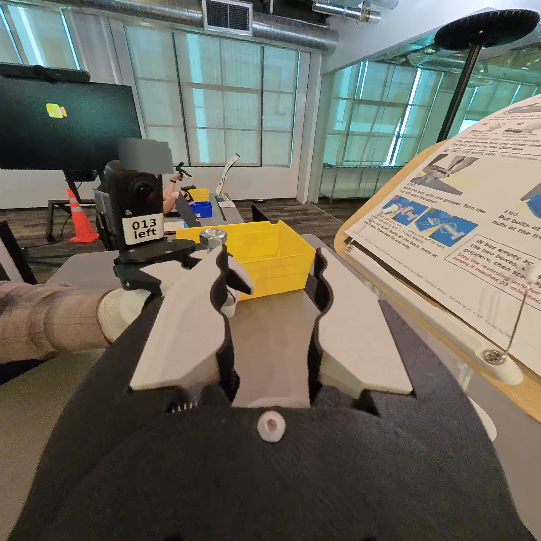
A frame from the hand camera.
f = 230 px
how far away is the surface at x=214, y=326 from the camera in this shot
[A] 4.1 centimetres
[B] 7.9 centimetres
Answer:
[B] 7.9 centimetres
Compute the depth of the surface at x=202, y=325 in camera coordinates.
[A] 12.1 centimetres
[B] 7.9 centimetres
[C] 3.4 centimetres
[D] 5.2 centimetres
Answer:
[B] 7.9 centimetres
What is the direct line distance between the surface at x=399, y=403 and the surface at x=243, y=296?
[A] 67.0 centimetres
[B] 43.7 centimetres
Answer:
[B] 43.7 centimetres
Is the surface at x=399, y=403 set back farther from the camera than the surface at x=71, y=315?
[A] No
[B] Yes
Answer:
[A] No
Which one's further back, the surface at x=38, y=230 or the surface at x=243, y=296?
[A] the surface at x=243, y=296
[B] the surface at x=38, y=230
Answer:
[B] the surface at x=38, y=230
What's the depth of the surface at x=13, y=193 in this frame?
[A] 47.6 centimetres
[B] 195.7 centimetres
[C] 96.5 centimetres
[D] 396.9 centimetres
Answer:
[D] 396.9 centimetres
